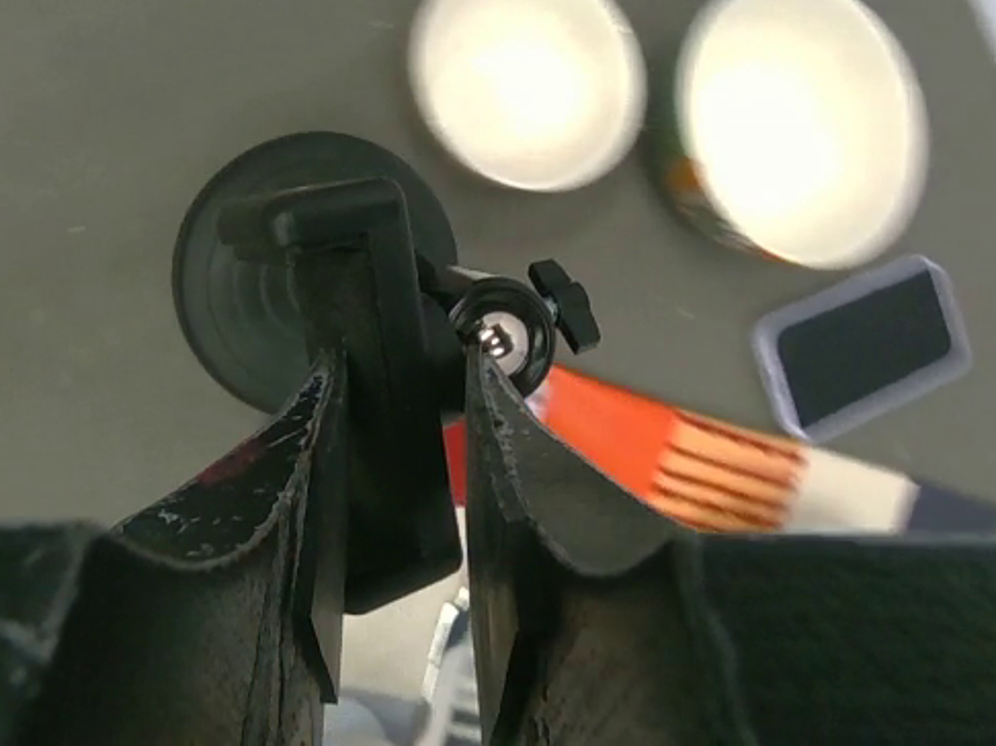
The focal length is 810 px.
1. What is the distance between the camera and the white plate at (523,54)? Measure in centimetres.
42.7 centimetres
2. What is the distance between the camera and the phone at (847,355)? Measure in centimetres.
49.4 centimetres
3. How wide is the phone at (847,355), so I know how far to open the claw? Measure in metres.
0.088 metres
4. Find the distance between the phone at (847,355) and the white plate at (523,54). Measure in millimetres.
276 millimetres
